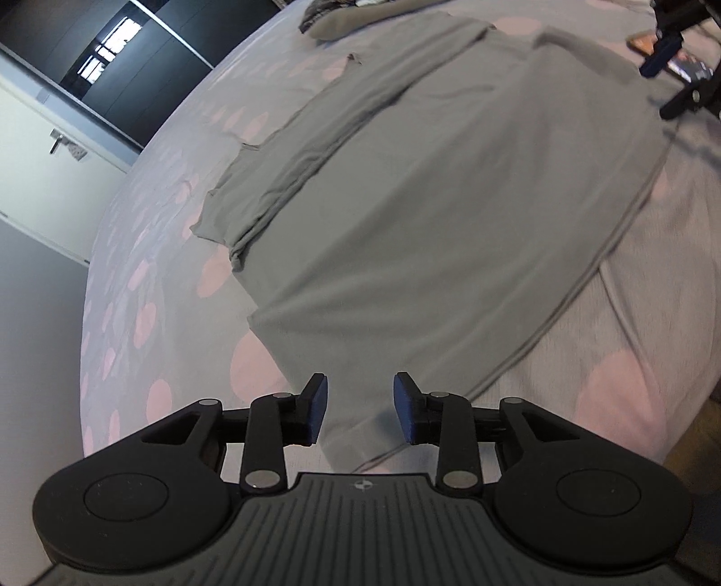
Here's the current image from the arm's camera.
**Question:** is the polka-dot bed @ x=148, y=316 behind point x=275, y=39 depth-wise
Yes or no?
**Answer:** no

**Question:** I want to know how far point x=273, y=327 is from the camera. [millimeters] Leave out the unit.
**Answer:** 253

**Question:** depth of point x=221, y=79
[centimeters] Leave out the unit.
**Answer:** 91.4

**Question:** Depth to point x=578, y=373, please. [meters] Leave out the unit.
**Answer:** 0.161

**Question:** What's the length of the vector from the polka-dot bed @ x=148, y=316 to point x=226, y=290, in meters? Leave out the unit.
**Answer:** 0.205

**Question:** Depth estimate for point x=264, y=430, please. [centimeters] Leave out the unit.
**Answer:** 8.0

